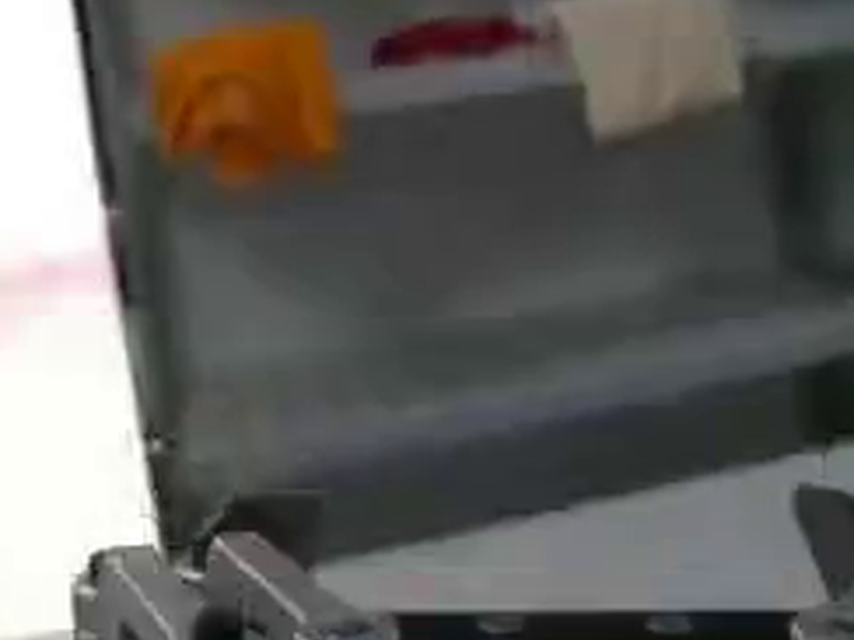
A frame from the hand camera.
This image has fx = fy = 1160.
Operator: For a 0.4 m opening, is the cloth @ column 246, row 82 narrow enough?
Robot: yes
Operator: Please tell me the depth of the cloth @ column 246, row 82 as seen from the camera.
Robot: about 115.2 cm
